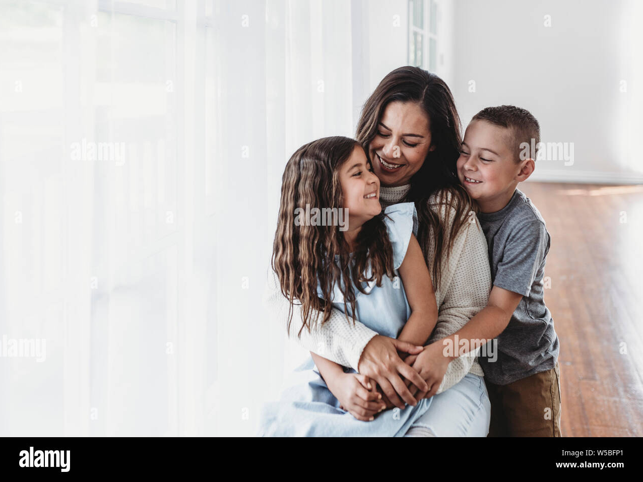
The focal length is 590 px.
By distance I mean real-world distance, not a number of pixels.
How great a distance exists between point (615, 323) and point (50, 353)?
9.41ft

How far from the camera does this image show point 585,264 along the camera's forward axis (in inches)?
154

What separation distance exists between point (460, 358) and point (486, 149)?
1.44 ft

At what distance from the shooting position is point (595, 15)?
19.7 ft

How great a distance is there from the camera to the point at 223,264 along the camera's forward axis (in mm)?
1413

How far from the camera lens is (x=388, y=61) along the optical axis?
2.95 m

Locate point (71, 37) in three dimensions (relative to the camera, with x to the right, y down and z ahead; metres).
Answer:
(-0.40, -0.32, 0.93)

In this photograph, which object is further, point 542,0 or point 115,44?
point 542,0

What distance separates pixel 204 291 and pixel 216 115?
0.41m

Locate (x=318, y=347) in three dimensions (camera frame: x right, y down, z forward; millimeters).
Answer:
(-6, 215, 1178)

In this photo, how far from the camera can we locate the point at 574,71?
6160 millimetres

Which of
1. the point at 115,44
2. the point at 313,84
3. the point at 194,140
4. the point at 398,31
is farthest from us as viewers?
the point at 398,31

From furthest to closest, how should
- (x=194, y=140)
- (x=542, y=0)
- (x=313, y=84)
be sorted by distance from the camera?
(x=542, y=0) → (x=313, y=84) → (x=194, y=140)

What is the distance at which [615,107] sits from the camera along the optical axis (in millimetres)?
6109

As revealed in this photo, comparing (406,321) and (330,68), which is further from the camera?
(330,68)

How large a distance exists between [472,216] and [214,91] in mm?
640

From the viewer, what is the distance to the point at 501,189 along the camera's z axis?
1.25m

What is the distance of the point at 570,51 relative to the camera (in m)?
6.13

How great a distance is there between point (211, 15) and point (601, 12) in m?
5.91

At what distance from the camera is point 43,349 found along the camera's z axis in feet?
3.08

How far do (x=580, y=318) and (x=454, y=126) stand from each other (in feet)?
7.25

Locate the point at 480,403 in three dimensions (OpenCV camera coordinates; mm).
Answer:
(325, 333, 1199)

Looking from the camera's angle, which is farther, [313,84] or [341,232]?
[313,84]
